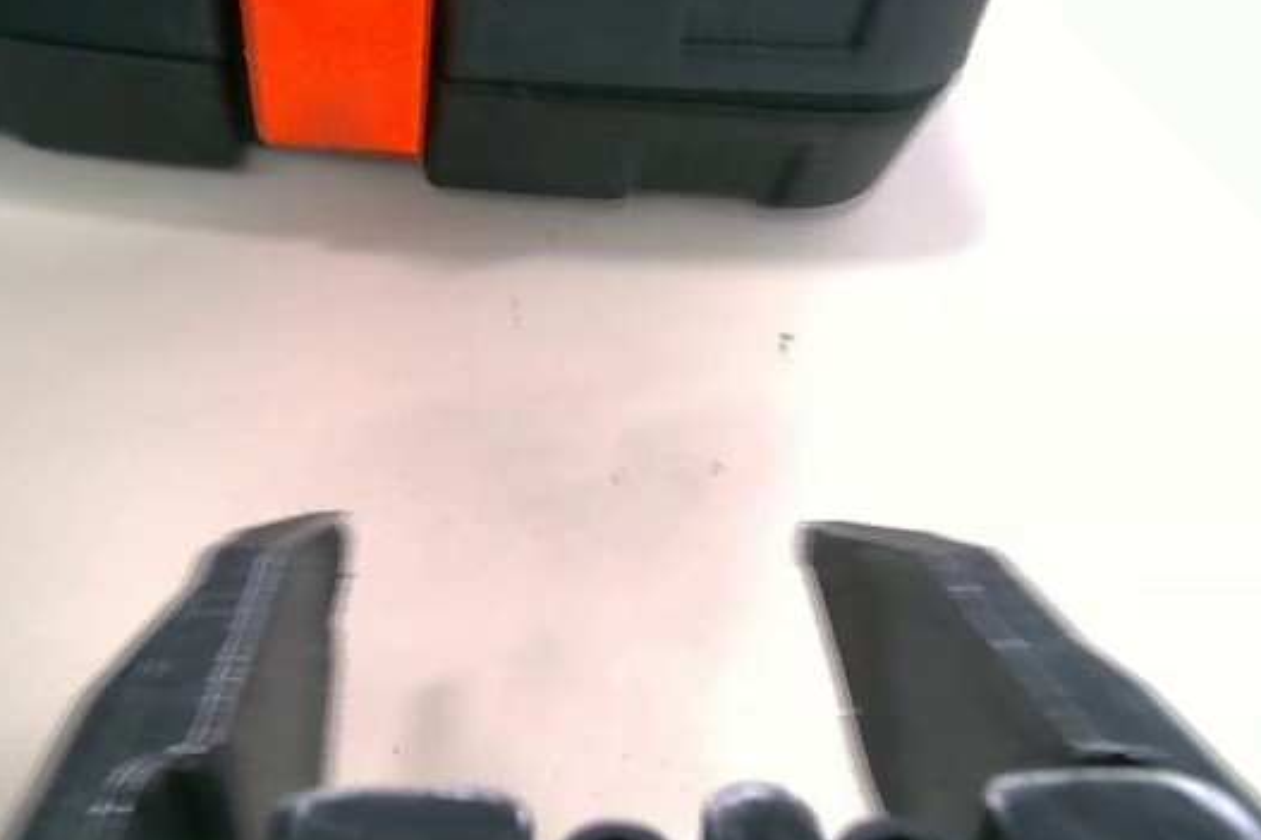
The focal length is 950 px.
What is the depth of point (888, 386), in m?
0.181
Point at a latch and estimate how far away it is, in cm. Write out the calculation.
Pixel: (331, 44)
Opposite edges: (247, 55), (427, 55)
Span in pixels = 427 − 247 = 180 px
True span ≈ 2.9 cm
Distance from the camera = focal length × true span / span in pixels = 950 × 2.9 / 180 = 15.3 cm
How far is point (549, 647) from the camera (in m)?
0.143
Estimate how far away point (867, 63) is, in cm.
16.2
